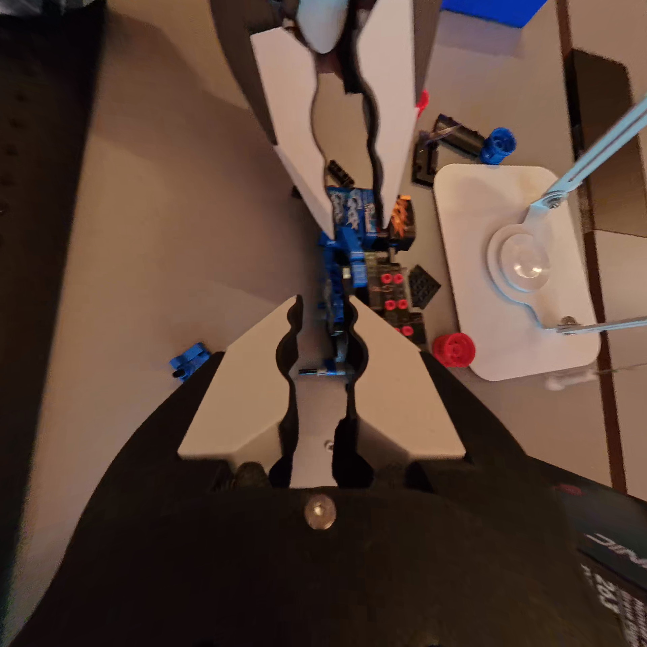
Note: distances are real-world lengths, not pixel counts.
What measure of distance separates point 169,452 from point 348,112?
1.076 ft

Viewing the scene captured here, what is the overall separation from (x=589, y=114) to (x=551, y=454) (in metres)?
0.420

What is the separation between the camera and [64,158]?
20.2cm

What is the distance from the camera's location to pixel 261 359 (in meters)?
0.089

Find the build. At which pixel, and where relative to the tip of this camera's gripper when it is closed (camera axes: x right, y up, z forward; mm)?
(350, 252), offset (15, 27, 8)

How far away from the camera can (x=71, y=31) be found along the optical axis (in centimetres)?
21.1

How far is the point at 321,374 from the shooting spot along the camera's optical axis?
0.709 feet

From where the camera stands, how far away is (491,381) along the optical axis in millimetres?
265

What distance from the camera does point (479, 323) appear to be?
26.8 cm

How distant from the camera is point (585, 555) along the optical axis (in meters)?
0.139

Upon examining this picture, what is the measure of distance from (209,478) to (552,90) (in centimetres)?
52.9

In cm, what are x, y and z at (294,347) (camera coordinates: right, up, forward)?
(-1.1, -0.9, 10.6)

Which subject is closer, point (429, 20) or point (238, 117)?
point (429, 20)

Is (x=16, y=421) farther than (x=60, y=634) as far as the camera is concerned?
Yes

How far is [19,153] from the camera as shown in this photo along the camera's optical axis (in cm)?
18.8

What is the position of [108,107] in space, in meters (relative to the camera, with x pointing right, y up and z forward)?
(-0.179, 0.179, 0.225)

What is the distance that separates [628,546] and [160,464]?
0.725 feet

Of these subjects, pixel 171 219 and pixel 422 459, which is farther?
pixel 171 219
